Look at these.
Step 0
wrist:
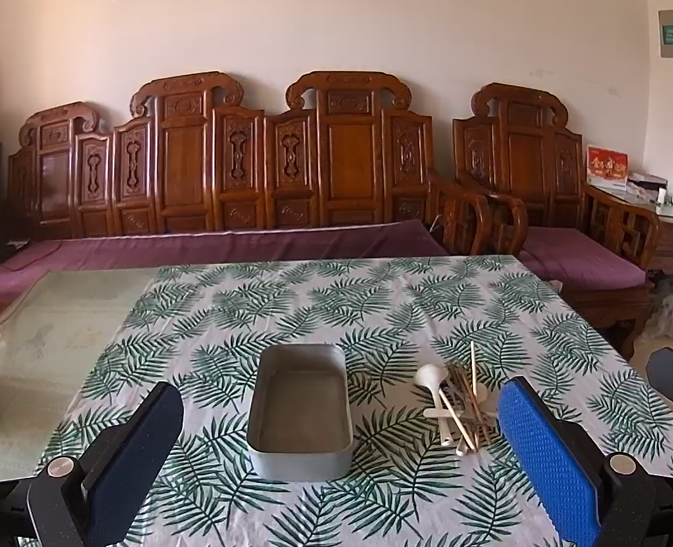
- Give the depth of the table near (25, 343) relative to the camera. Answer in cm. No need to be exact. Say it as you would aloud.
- sixty-one centimetres
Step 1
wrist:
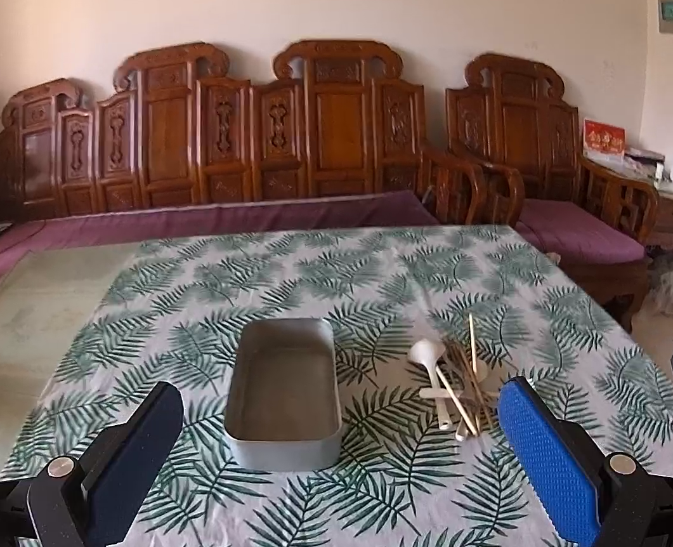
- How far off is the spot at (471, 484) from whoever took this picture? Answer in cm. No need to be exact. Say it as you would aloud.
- thirty-four centimetres
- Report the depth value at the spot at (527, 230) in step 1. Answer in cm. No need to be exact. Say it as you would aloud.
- one hundred fifteen centimetres
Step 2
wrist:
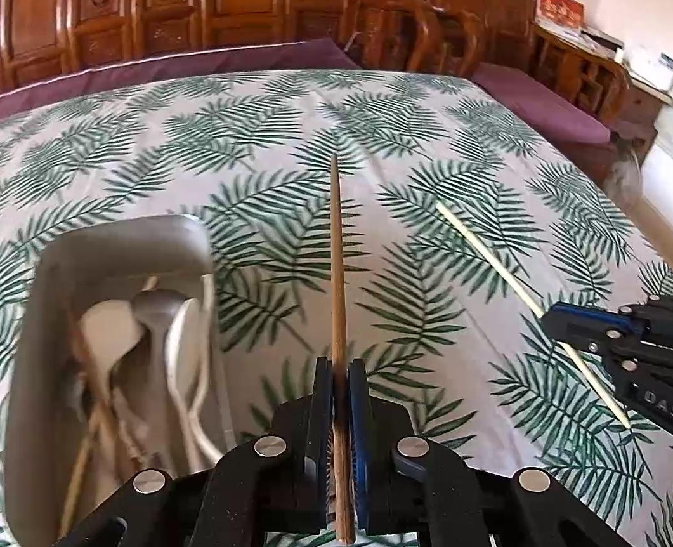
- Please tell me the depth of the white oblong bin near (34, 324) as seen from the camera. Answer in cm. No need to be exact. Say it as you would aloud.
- eighteen centimetres
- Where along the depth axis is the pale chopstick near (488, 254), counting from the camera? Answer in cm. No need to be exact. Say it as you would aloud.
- thirty centimetres
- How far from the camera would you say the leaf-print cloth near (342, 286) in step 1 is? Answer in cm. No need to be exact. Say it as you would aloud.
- seventy centimetres
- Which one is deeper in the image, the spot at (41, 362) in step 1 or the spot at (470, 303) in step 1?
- the spot at (470, 303) in step 1
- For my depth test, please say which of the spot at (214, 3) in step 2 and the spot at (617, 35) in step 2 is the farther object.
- the spot at (617, 35) in step 2
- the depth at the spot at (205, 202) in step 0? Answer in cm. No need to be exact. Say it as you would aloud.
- one hundred fifty-four centimetres
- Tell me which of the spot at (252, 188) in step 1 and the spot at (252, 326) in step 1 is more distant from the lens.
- the spot at (252, 188) in step 1
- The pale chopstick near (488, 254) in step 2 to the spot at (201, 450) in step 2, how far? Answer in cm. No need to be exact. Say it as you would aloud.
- twenty-five centimetres
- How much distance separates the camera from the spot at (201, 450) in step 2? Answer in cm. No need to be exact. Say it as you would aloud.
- eighteen centimetres
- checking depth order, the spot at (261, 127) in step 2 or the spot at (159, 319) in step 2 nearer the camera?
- the spot at (159, 319) in step 2
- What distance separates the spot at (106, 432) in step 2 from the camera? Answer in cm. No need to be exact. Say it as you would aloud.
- eighteen centimetres
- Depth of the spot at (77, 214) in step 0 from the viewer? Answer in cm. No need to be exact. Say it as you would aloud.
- one hundred fifty centimetres
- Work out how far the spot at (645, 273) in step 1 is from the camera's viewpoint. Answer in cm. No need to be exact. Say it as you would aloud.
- one hundred twelve centimetres
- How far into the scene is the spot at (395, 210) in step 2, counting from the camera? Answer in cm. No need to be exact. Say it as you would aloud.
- thirty-six centimetres
